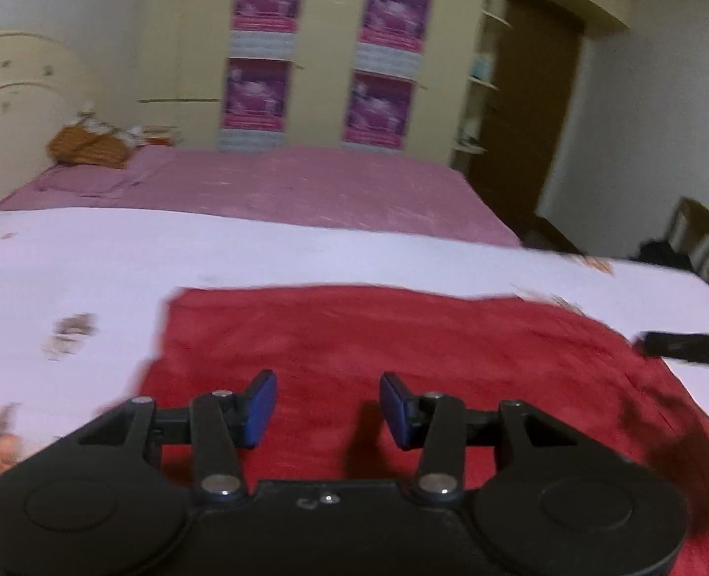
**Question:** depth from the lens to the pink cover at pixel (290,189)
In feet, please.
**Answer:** 4.1

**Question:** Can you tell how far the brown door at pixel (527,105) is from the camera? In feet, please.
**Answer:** 8.3

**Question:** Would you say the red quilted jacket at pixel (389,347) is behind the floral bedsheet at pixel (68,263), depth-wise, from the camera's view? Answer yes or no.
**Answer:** no

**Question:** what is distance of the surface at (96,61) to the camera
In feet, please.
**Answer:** 4.0

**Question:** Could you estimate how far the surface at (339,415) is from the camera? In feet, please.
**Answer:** 0.5

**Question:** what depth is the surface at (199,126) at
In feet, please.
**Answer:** 6.5

